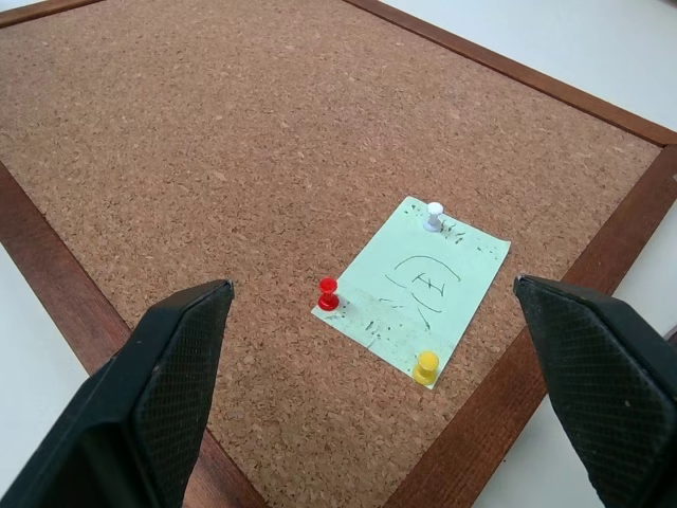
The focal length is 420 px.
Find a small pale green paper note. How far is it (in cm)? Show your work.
Location: (418, 292)
Edges: (364, 249), (472, 317)
Size in pixels = sqrt((472 - 364)^2 + (317 - 249)^2) = 128 px
Actual size: about 5.0 cm
Distance = focal length * actual size / size in pixels = 420 * 5.0 / 128 = 16.4 cm
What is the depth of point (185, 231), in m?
0.175
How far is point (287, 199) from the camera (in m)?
0.189
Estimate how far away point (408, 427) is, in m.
0.131
